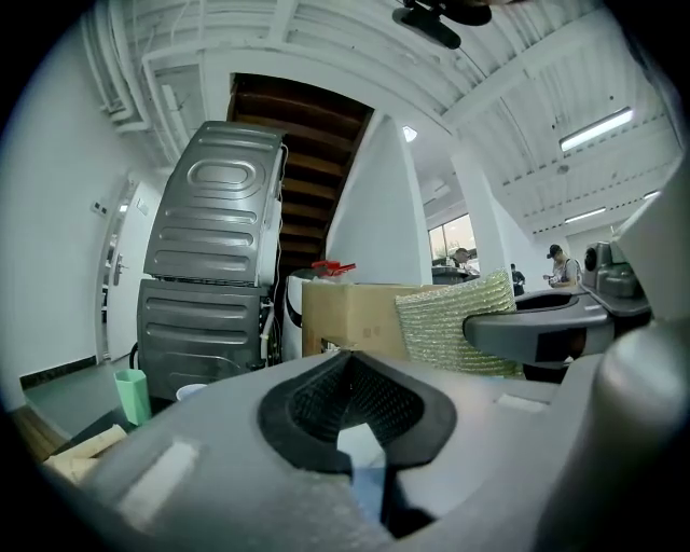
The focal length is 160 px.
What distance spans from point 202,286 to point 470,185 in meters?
2.112

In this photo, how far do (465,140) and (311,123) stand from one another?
65.33 inches

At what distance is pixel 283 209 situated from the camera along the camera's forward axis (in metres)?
1.698

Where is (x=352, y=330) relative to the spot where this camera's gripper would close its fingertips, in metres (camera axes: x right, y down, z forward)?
(0.004, 0.098, 0.294)

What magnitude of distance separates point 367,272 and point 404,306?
1.220m

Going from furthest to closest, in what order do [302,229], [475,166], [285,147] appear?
[302,229], [475,166], [285,147]

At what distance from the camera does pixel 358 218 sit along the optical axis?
5.196 ft

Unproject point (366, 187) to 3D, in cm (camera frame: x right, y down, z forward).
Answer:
(18.2, -82.6, 147.2)

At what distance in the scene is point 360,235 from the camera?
152.1 centimetres

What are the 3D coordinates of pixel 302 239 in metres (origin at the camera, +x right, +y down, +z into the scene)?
(-0.603, -0.429, 2.114)

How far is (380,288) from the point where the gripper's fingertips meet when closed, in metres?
0.347

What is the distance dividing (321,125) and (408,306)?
179.0 centimetres

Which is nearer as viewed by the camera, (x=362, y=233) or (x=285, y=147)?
(x=285, y=147)

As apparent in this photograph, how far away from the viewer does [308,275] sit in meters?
1.229

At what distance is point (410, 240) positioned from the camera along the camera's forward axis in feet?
3.109

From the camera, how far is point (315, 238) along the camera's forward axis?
2106 millimetres

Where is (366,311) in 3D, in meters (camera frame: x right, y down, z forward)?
(0.050, 0.105, 0.423)

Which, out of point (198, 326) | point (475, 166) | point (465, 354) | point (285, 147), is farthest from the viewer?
point (475, 166)

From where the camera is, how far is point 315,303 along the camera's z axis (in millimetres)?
599

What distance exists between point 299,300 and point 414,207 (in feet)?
3.475

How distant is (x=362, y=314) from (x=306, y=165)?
5.197ft

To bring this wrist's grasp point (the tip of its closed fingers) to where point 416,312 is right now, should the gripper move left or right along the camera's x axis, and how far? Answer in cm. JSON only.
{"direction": "right", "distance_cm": 5.9}

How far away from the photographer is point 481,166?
127.4cm

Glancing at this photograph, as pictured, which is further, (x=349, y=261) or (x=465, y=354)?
(x=349, y=261)

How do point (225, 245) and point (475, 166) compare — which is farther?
point (475, 166)

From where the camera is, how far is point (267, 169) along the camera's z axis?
2.039ft

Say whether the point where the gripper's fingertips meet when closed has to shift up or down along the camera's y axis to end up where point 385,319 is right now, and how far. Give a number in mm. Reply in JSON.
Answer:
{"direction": "down", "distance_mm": 84}
